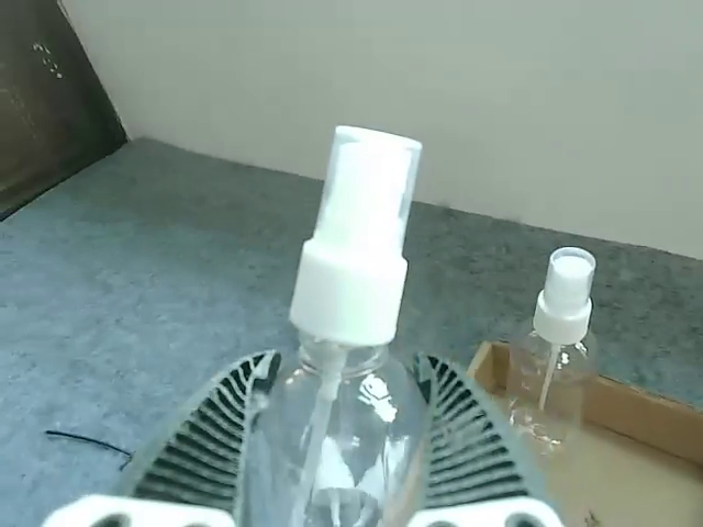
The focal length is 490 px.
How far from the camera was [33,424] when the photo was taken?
34.9cm

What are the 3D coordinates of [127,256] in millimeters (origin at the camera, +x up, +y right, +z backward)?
(7, -225, -473)

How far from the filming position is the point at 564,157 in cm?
37.3

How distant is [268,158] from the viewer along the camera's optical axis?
54.3 centimetres

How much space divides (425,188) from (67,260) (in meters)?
0.352

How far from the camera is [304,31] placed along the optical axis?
41.4cm

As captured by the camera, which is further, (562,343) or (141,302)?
(141,302)

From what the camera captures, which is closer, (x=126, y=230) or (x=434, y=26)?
(x=434, y=26)

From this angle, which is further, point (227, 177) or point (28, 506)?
point (227, 177)

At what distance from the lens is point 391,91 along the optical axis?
1.349ft

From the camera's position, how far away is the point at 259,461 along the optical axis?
0.319 ft

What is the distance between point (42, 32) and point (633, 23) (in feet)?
1.899

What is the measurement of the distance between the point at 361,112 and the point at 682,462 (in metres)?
0.344

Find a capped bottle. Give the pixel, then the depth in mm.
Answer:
[353,287], 98 mm

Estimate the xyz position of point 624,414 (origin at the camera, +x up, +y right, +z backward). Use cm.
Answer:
(-8.2, 14.2, -27.2)

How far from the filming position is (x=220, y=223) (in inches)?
19.34

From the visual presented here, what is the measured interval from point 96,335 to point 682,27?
0.461 metres

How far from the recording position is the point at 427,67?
380 millimetres
